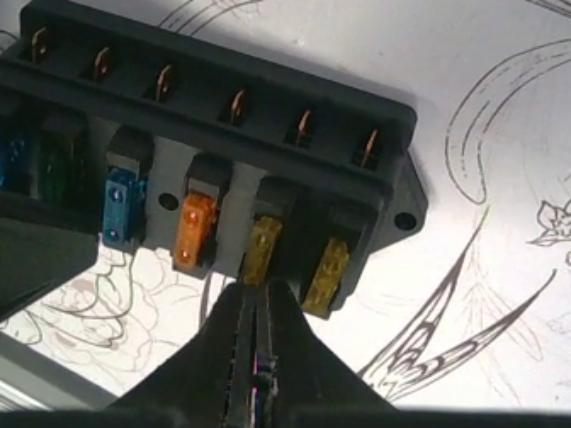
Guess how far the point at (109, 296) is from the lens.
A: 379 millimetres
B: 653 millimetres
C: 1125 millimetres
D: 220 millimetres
D
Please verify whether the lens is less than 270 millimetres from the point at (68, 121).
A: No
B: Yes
B
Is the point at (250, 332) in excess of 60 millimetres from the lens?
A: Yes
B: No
A
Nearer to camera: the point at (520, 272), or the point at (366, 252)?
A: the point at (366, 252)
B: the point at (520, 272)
A
